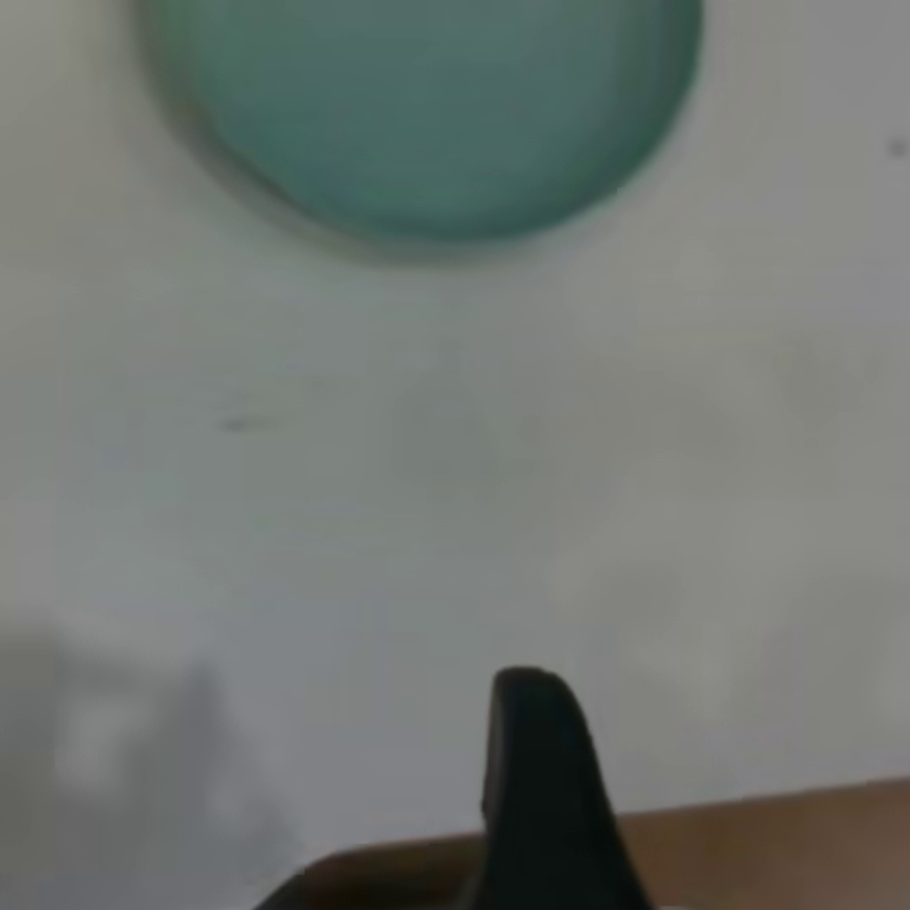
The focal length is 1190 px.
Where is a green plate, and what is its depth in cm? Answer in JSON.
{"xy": [422, 100], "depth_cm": 41.8}
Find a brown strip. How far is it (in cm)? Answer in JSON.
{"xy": [774, 842], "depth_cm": 42.1}
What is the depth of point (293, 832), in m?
0.374
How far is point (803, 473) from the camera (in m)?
0.438
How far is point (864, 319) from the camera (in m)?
0.454
